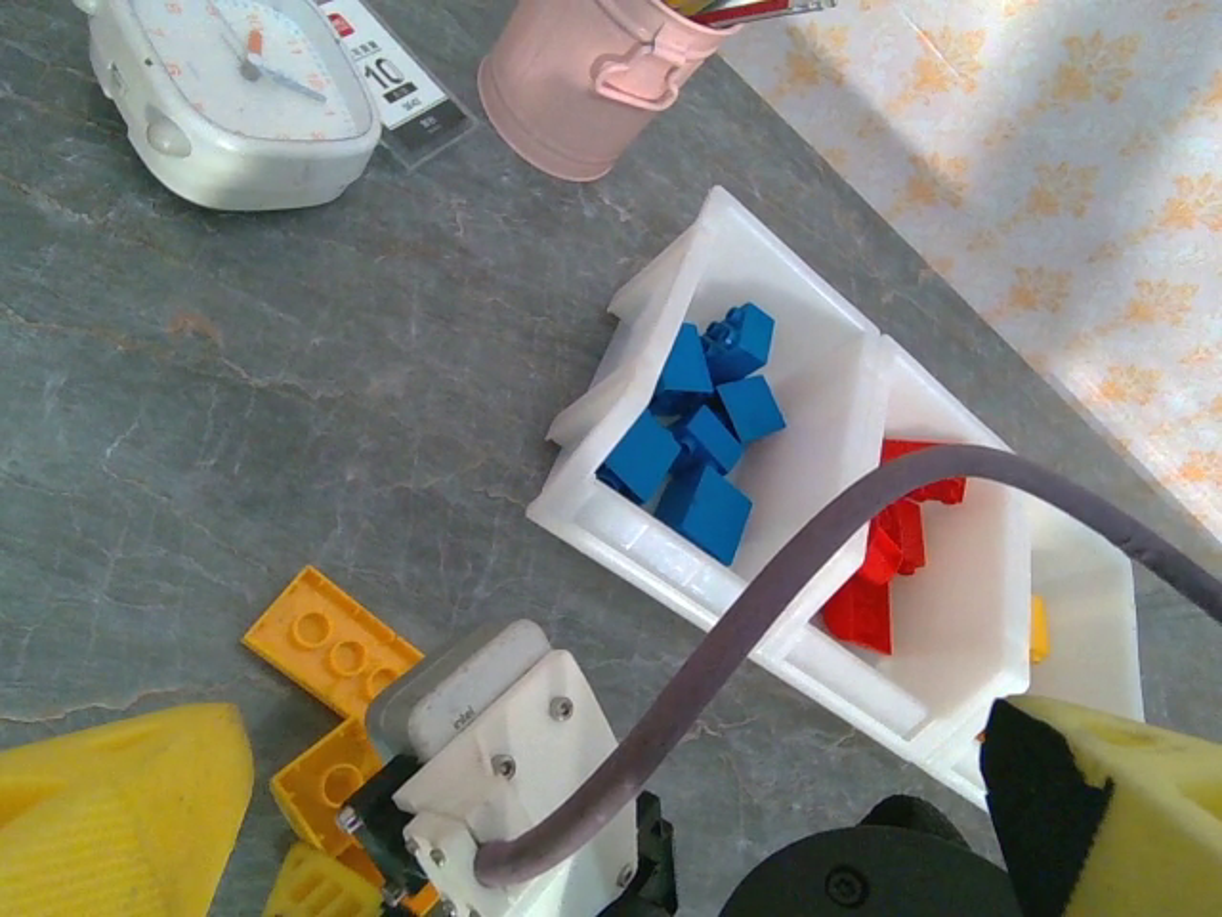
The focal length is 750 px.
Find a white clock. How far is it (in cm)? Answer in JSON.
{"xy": [243, 104], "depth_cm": 28.0}
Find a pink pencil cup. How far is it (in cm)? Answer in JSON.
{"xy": [579, 71], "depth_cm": 35.8}
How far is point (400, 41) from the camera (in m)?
0.386
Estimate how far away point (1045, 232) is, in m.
0.615
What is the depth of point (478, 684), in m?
0.158
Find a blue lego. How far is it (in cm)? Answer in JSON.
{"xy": [736, 342], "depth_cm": 37.8}
